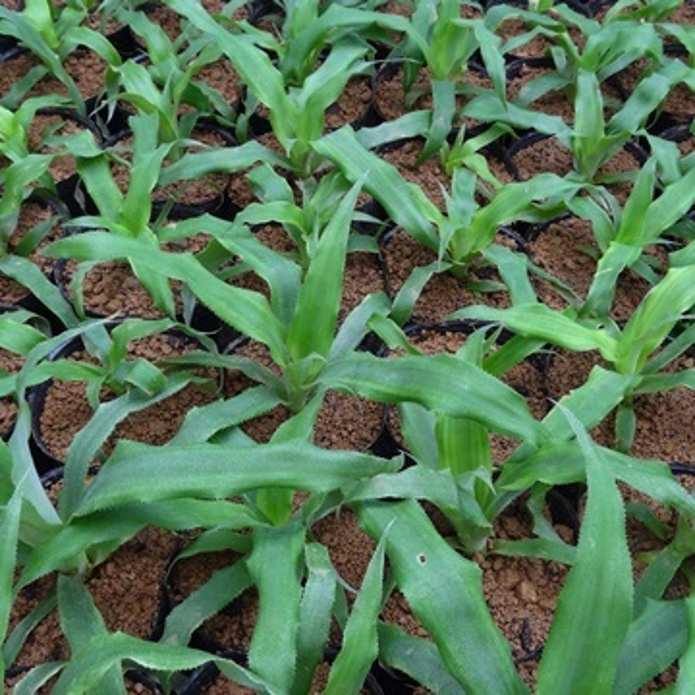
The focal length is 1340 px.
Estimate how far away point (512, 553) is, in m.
0.60
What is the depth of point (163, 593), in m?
0.58
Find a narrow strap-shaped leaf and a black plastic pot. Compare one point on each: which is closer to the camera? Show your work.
Narrow strap-shaped leaf: at (221, 472), depth ~ 52.6 cm
Black plastic pot: at (2, 302), depth ~ 71.4 cm
Comparison: 52.6 < 71.4
Answer: narrow strap-shaped leaf
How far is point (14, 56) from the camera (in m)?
0.86
